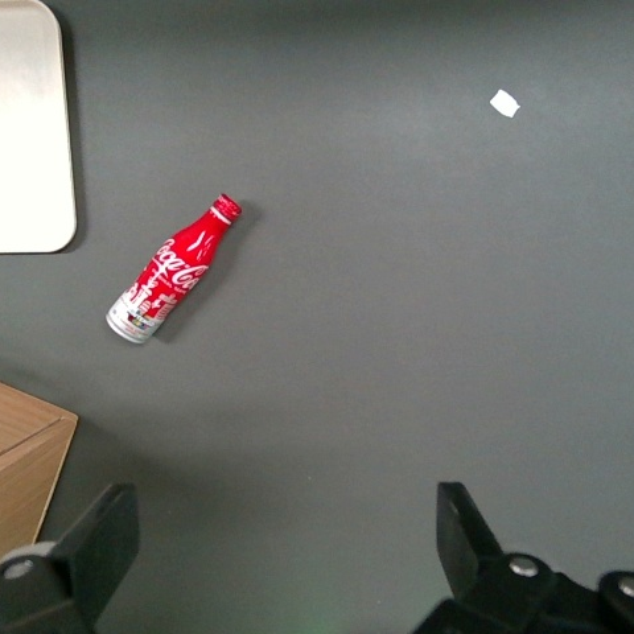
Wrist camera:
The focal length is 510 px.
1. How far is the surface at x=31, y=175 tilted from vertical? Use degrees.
89°
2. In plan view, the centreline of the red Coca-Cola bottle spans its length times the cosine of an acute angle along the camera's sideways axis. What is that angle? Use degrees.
47°
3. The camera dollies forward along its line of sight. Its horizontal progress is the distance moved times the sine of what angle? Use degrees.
8°
